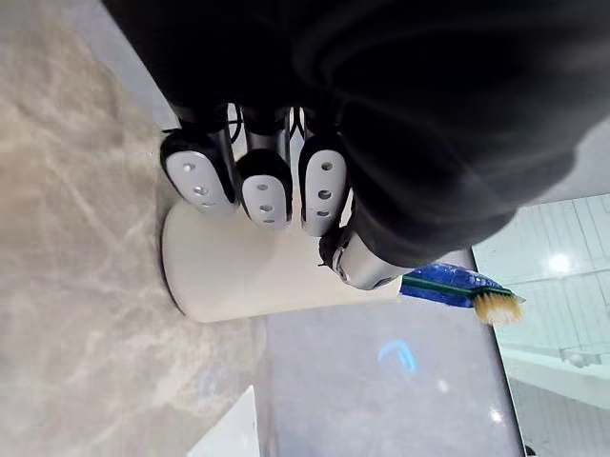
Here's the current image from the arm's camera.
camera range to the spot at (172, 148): 4 inches.
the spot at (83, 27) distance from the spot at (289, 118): 3 inches.
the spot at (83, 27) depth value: 4 inches.
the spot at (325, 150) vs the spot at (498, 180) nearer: The spot at (498, 180).
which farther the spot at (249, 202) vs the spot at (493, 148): The spot at (249, 202).
